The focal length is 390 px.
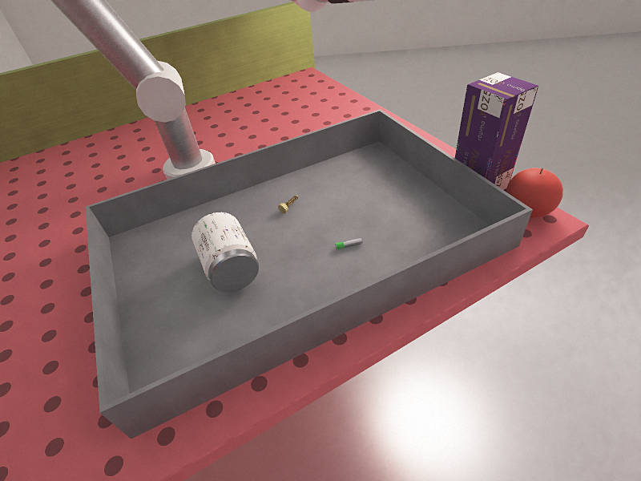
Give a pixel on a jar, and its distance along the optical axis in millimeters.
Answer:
(224,252), 551 millimeters

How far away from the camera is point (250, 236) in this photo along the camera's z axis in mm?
682

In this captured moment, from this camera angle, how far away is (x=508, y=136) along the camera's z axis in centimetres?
60.7

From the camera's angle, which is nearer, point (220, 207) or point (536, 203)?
point (536, 203)

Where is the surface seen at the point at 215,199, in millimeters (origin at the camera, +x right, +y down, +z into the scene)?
(-208, -82, 770)

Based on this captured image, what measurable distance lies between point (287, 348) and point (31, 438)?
12.63 inches

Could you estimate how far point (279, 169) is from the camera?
31.32 inches

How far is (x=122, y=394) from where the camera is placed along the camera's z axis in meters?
0.465

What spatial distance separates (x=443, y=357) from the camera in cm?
137.6

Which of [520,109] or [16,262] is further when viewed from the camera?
[16,262]

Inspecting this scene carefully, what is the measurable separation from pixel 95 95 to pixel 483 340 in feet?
4.738

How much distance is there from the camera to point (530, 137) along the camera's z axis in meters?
2.345

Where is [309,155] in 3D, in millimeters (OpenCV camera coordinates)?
(-23, -178, 808)

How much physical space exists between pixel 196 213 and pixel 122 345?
28.5cm

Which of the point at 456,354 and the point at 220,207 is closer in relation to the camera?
the point at 220,207

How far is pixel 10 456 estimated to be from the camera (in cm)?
44.9

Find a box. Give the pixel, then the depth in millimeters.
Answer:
[494, 126], 587 millimeters

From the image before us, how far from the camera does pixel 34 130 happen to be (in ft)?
3.172

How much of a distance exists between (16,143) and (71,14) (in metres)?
0.548

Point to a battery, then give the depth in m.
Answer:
[348,243], 0.633 m
